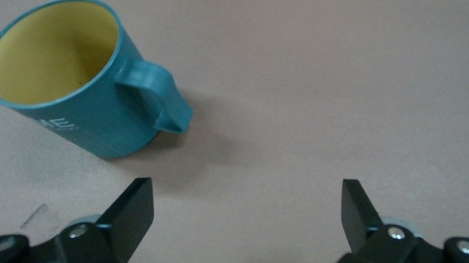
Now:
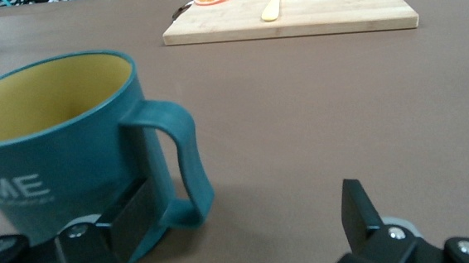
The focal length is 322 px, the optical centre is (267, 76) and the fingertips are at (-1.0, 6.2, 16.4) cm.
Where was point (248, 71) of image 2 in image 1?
out of view
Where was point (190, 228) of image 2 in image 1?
[175, 132]
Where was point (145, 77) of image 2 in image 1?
out of view
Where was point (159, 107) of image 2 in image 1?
[144, 69]
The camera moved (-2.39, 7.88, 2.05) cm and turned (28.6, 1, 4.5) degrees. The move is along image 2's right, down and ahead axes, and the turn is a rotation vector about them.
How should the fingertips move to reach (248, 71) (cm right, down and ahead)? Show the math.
Match in image 1: out of view, so can't triangulate
Estimated depth ≈ 34.9 cm
Right of the camera = (x - centre x) * depth / focal length = (248 - 267) * 34.9 / 322 = -2.1 cm
Down from the camera = (y - centre y) * depth / focal length = (71 - 76) * 34.9 / 322 = -0.5 cm
Offset = (right, down, depth) - fingertips = (-2.1, -0.5, 34.9) - (-1.0, 6.2, 16.4) = (-1.1, -6.7, 18.5) cm
Would the fingertips close on that exact spot? no
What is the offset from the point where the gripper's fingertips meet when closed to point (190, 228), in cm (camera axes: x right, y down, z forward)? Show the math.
Match in image 1: (175, 132)
Lens distortion: small
With the camera's turn undone = (175, 132) rotated by (-28.6, -1, -4.5) degrees = (157, 343)
Disparity in y = 343 - 228 = 115 px
Pixels from centre = 343 - 76 = 267 px
Depth = (focal length * move down - pixels from centre * move ahead) / disparity = (322 * 7.88 - 267 * 2.05) / 115 = (2537.36 - 547.35) / 115 = 1990.01 / 115 = 17.3 cm
Right of the camera = (x - centre x) * depth / focal length = (190 - 267) * 17.3 / 322 = -4.1 cm
Down from the camera = (y - centre y) * depth / focal length = (228 - 76) * 17.3 / 322 = 8.2 cm
Offset = (right, down, depth) - fingertips = (-4.1, 8.2, 17.3) - (-1.0, 6.2, 16.4) = (-3.1, 2.0, 0.9) cm
Would the fingertips close on that exact spot? no
